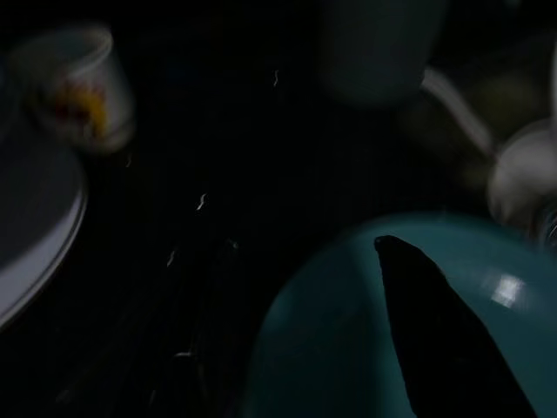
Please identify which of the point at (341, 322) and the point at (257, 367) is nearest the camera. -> the point at (257, 367)
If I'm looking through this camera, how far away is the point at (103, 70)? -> 29.1 centimetres
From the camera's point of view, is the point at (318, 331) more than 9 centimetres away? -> yes
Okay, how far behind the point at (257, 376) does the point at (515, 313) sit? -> 3.0 centimetres
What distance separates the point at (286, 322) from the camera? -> 17.8 centimetres
